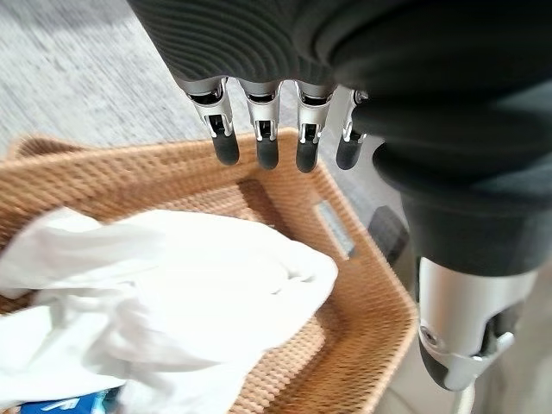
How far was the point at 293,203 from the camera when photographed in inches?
14.23

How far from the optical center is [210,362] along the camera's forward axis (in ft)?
0.609

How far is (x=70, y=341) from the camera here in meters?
0.186

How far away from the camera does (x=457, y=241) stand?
0.183ft

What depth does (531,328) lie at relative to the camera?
0.324 meters

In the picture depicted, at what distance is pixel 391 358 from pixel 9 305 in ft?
1.061

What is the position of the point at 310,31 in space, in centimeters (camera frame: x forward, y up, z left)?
(5.4, 3.8, -0.5)

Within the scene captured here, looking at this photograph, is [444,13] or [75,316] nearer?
[444,13]

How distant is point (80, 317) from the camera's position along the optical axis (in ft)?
0.633

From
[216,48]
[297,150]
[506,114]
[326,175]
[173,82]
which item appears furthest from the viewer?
[173,82]

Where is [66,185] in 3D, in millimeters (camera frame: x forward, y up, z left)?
(223, 30, 180)

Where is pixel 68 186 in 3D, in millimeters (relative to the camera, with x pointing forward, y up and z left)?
(224, 29, 180)

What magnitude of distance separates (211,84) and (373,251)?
261mm

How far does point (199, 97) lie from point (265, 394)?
10.95 inches

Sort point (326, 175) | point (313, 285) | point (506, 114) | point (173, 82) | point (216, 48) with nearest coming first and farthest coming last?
point (506, 114) → point (216, 48) → point (313, 285) → point (326, 175) → point (173, 82)

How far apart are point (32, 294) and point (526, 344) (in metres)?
0.491

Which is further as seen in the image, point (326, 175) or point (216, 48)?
point (326, 175)

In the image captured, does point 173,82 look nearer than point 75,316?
No

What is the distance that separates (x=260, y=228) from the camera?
0.872 feet

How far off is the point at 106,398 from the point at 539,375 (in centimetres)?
38.8

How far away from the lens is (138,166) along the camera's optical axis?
0.245m

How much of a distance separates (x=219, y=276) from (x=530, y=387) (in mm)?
316

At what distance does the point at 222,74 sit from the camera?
85 mm
